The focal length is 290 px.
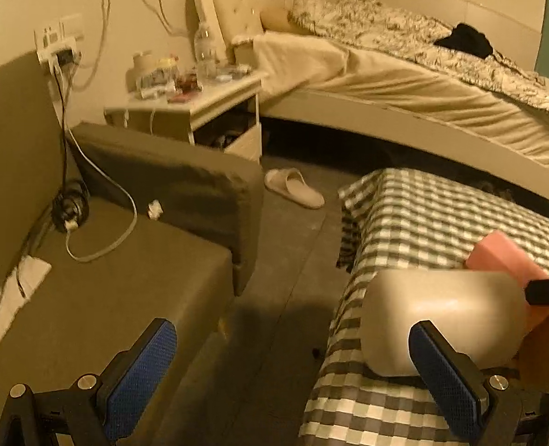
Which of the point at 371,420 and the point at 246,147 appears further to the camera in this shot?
the point at 246,147

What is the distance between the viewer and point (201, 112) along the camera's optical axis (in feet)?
2.42

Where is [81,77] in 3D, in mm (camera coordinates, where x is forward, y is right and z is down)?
(640, -593, -454)

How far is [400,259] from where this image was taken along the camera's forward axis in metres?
0.23

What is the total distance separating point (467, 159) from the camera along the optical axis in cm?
91.2

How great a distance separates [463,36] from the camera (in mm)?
1071

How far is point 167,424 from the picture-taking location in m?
0.52

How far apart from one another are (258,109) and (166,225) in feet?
2.35

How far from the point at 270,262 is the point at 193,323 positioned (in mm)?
460

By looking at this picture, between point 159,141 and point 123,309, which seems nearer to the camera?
point 123,309

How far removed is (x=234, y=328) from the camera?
28.41 inches

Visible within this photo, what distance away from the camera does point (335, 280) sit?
2.782ft

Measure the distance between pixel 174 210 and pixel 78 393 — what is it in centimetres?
54.2

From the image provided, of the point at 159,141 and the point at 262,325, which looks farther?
the point at 262,325

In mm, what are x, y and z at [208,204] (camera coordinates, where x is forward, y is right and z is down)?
(520, -123, -35)

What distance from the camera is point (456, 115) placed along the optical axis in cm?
85.7

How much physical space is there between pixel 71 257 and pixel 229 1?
116.3 cm

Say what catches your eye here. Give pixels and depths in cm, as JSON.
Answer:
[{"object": "white cup", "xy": [441, 318], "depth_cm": 12.6}, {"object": "grey sofa", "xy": [71, 276], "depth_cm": 45.7}, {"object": "bed", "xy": [418, 96], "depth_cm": 88.9}, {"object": "white nightstand", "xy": [191, 114], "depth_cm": 68.6}, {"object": "slipper", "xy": [295, 188], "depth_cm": 113.9}]
